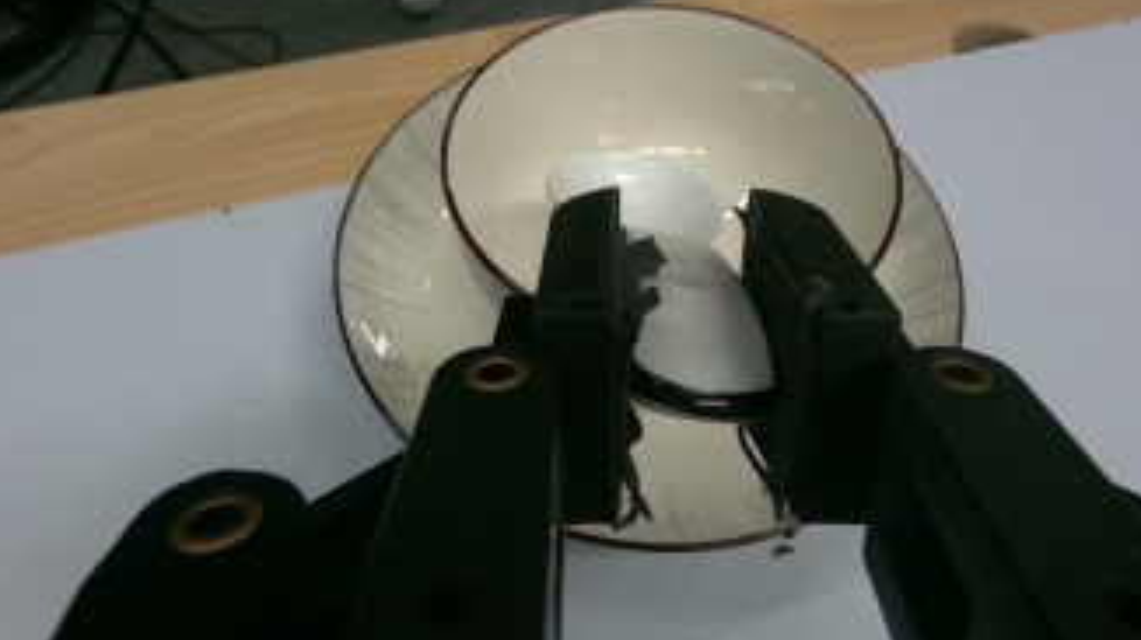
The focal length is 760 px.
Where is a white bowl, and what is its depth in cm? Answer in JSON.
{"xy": [687, 85], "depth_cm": 23.0}
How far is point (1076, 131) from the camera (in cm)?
30.7
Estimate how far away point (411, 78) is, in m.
0.334
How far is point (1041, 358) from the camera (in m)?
0.241
